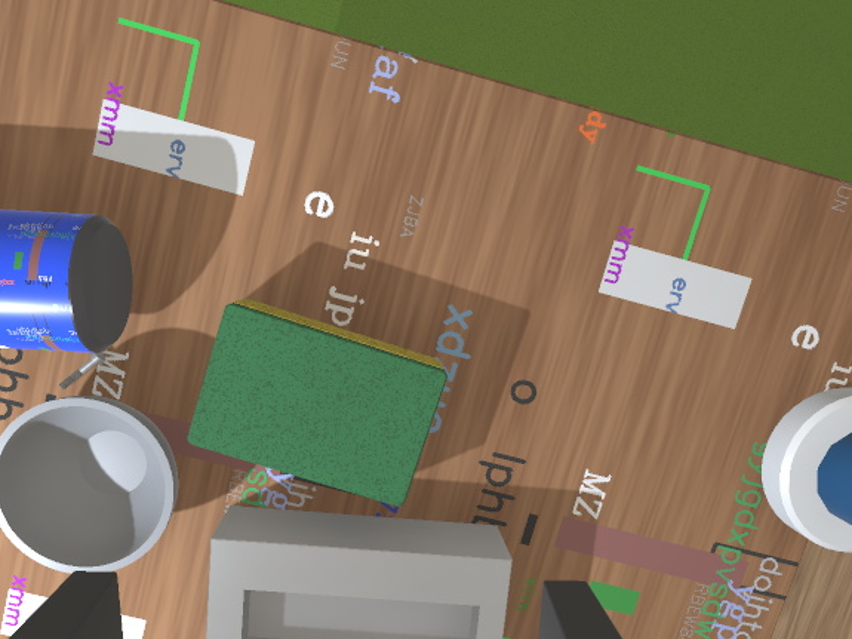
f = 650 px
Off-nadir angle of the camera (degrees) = 7 degrees
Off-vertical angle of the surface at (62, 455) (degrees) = 48 degrees
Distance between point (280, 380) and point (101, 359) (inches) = 4.1 inches
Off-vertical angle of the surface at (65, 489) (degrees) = 46 degrees
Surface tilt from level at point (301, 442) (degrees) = 0 degrees
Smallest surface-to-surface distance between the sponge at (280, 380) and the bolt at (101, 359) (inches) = 2.4 inches
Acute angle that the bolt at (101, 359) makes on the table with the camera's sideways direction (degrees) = 38 degrees
